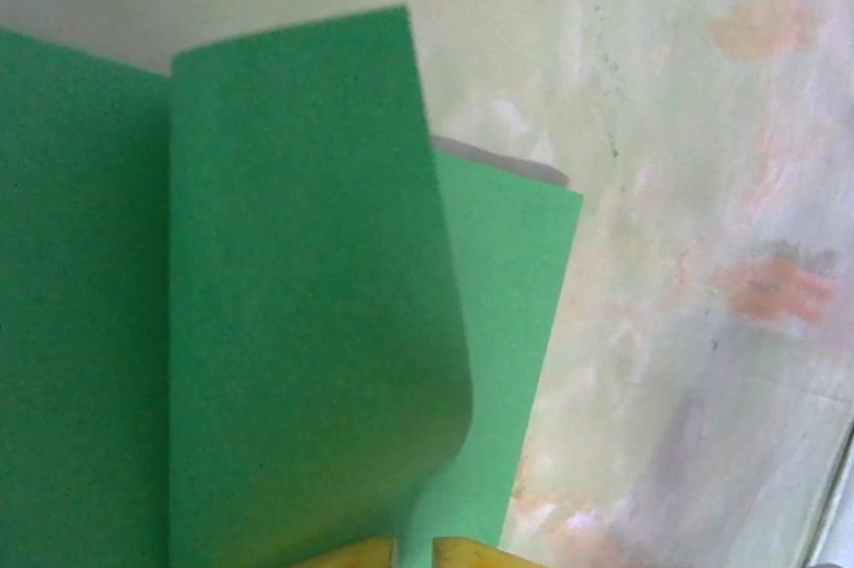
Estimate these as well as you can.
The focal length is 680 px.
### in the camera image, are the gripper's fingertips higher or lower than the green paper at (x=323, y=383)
lower

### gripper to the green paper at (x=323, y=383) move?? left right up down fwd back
left by 0.4in, up by 1.2in, back by 0.4in

